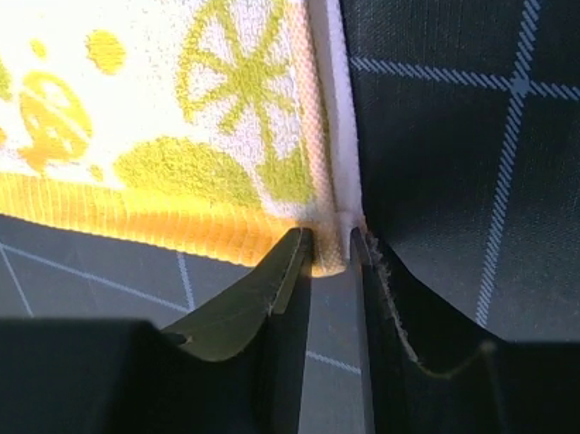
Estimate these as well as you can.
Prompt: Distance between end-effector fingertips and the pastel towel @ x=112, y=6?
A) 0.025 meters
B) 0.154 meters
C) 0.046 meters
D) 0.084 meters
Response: D)

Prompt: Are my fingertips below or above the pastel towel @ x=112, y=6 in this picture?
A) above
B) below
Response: B)

